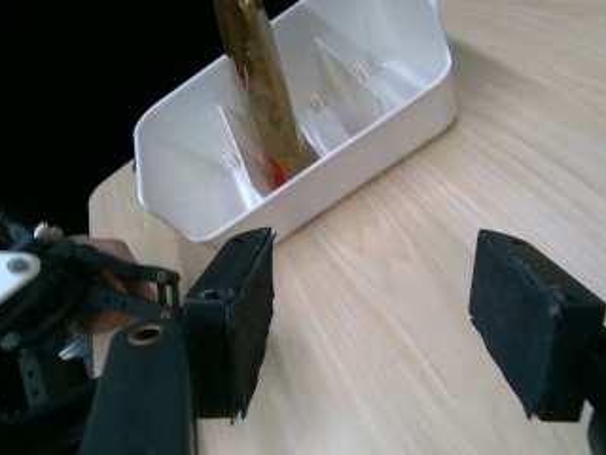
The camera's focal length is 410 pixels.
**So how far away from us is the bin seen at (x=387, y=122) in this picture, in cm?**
27.3

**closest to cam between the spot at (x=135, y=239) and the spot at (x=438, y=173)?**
spot at (x=438, y=173)

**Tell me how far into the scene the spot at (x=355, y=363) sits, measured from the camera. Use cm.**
24.4

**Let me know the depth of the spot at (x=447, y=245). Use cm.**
25.6

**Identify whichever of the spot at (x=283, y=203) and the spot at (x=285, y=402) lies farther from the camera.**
spot at (x=283, y=203)

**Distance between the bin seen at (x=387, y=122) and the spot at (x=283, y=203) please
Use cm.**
9.0

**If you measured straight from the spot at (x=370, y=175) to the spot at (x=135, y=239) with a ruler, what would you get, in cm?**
26.4

